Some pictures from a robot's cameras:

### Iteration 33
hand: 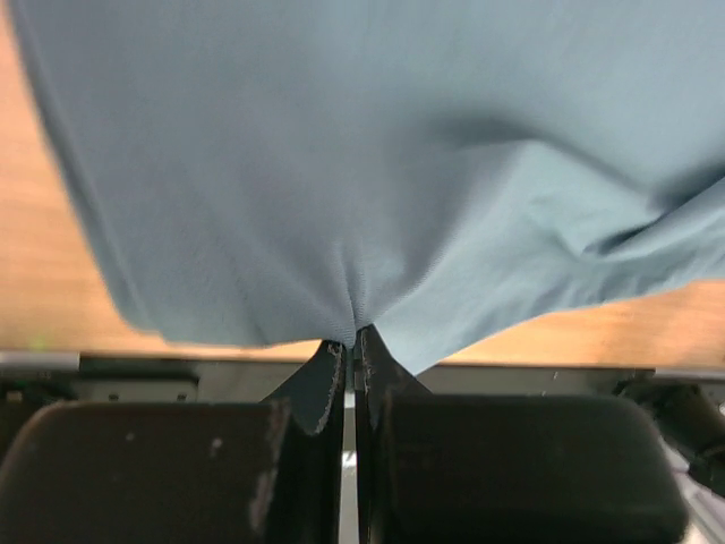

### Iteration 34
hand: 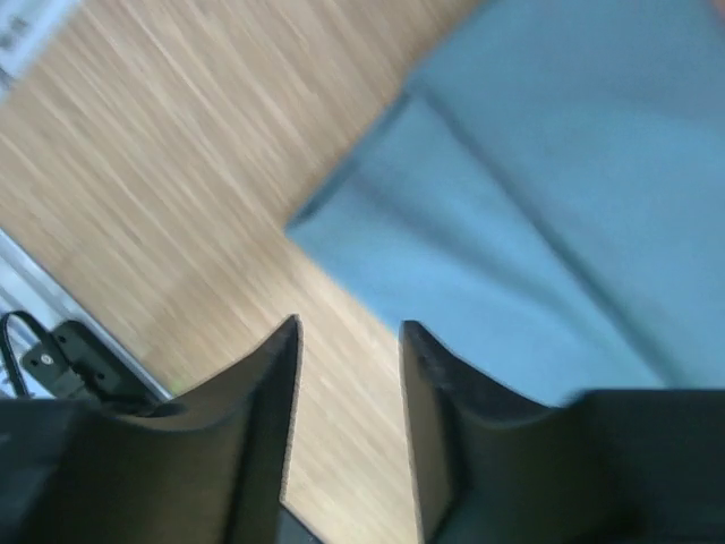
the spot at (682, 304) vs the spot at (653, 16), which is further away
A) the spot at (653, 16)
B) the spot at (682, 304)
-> B) the spot at (682, 304)
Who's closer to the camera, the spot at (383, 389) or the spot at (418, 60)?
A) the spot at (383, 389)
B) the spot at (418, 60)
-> B) the spot at (418, 60)
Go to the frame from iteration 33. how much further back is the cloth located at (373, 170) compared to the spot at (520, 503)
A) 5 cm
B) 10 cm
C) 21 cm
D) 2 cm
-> C) 21 cm
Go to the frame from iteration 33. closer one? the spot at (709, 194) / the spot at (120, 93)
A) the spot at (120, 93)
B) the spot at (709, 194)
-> A) the spot at (120, 93)
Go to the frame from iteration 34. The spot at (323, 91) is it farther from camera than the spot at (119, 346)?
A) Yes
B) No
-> B) No
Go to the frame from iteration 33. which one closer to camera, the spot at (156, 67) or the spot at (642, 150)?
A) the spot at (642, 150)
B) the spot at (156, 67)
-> B) the spot at (156, 67)
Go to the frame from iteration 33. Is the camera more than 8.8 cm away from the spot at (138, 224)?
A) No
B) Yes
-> B) Yes
